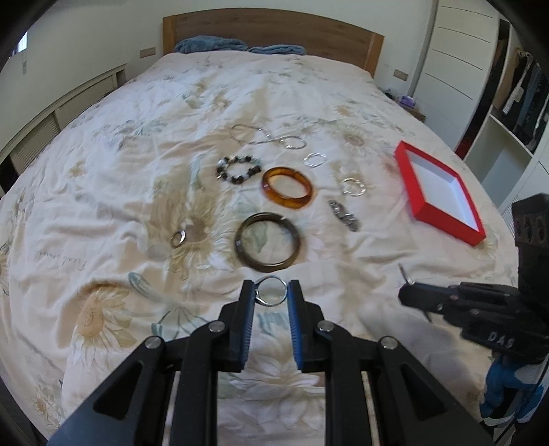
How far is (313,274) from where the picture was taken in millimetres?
211

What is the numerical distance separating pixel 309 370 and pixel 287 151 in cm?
35.3

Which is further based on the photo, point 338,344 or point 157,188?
point 157,188

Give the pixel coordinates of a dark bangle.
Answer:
[268,243]

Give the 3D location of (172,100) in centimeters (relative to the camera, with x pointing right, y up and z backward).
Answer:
(-29.8, 39.2, -49.0)

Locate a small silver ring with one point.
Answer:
(272, 291)

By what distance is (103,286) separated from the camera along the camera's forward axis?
0.486 ft

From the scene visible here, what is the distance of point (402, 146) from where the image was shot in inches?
14.20

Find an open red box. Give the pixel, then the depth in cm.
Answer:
(442,213), 26.1 cm

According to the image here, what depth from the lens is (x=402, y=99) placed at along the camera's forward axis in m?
1.376

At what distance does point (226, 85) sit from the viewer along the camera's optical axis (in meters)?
0.615

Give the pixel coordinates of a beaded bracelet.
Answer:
(239, 169)

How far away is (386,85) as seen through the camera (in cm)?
148.4

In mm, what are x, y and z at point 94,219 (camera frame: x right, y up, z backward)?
(-240, 16, -210)

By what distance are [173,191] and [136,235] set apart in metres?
0.082

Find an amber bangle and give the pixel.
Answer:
(287, 188)

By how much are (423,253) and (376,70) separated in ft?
6.717

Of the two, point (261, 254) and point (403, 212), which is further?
point (403, 212)

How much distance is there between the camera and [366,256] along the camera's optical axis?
24.7 cm

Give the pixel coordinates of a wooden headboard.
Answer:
(270, 33)

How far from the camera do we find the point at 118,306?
0.469 feet

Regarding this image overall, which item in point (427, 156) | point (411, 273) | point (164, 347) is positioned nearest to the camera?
point (164, 347)

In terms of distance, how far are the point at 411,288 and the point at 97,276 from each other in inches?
11.09
